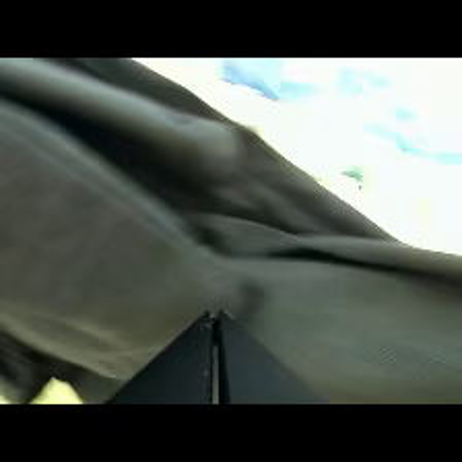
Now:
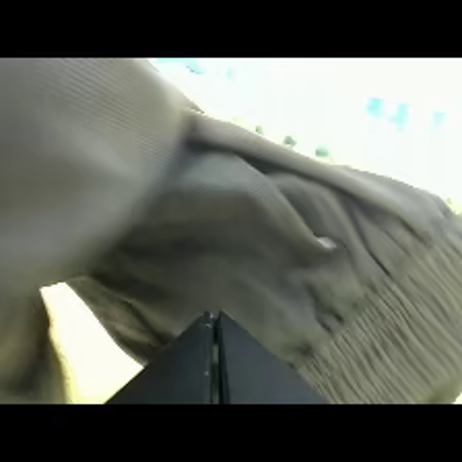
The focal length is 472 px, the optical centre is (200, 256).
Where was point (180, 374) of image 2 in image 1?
on the gripper
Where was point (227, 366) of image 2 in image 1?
on the gripper
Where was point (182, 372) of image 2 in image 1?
on the gripper
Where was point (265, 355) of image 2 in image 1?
on the gripper
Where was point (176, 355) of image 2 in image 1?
on the gripper
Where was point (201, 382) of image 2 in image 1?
on the gripper
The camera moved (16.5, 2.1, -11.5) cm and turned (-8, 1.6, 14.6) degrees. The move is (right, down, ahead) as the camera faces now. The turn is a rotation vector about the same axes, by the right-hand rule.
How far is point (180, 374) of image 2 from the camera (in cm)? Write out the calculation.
Same point in image 1: it moves with the camera, so can't triangulate
Estimated depth ≈ 11.6 cm
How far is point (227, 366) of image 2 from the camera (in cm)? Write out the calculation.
Same point in image 1: it moves with the camera, so can't triangulate
Estimated depth ≈ 12.3 cm
